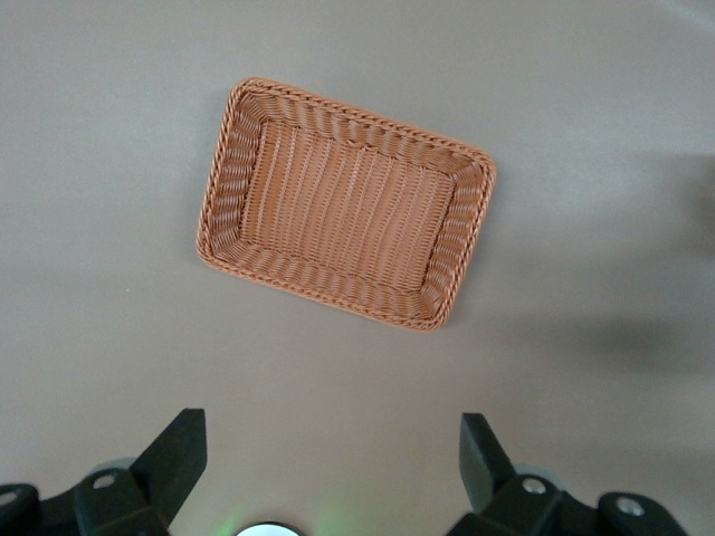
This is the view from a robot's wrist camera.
Prompt: Could you estimate how far the brown basket at pixel (x=229, y=179) is from the camera, in mm?
Response: 565 mm.

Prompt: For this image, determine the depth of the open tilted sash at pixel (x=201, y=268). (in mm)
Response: I can't find the open tilted sash in this picture.

Prompt: Say the depth of pixel (x=654, y=284). (in mm)
Response: I'd say 624 mm.

